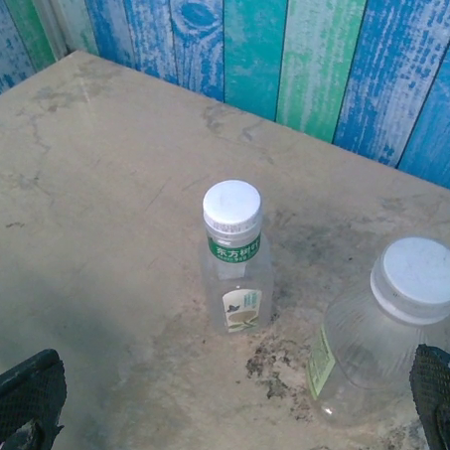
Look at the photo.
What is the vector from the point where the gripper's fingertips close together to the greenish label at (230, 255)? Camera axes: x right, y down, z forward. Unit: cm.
(-0.3, -1.9, 18.5)
